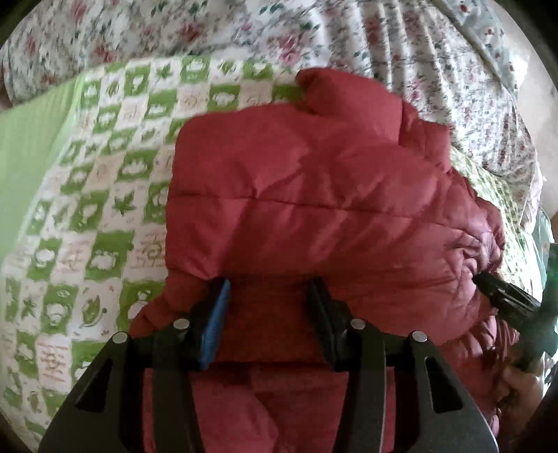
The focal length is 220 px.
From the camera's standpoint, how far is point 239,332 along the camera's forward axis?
0.10 meters

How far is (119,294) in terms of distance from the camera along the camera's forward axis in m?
0.12

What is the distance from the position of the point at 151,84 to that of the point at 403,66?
37.9 centimetres

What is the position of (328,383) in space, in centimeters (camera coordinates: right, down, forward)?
(3.0, 7.9, 8.6)

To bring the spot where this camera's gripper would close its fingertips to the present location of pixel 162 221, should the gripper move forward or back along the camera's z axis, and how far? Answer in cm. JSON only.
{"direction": "forward", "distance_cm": 3.2}

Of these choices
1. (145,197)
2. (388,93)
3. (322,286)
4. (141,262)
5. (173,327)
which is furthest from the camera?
(388,93)

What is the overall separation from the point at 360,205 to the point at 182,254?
0.11 m

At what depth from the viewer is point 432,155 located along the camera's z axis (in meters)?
0.22

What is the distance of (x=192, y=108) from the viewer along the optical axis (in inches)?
8.79

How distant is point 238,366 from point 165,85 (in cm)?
30.0

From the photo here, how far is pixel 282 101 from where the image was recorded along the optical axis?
0.797 feet

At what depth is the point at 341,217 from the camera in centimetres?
11.9

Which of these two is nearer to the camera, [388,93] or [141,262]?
[141,262]

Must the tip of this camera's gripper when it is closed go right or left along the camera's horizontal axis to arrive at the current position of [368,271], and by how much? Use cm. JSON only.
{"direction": "right", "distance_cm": 6.1}

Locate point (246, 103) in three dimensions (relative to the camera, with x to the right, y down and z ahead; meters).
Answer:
(-0.029, -0.156, 0.235)

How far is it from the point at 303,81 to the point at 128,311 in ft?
0.93

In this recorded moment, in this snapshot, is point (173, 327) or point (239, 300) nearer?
point (173, 327)

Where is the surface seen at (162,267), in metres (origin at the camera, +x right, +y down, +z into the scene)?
(-0.079, 0.029, 0.144)

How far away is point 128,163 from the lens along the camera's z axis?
17.9cm

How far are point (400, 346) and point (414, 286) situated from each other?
6.8 centimetres

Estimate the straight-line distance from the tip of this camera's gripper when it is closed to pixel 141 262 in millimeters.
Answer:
98

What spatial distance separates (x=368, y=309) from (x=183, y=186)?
0.420 feet

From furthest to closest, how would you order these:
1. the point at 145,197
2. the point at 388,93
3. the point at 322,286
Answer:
the point at 388,93 > the point at 145,197 > the point at 322,286

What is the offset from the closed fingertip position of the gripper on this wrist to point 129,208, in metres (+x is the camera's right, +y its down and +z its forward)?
(-0.122, -0.052, 0.029)

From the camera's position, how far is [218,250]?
112 millimetres

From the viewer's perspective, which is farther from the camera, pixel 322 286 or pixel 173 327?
pixel 322 286

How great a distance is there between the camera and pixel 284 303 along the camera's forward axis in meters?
0.11
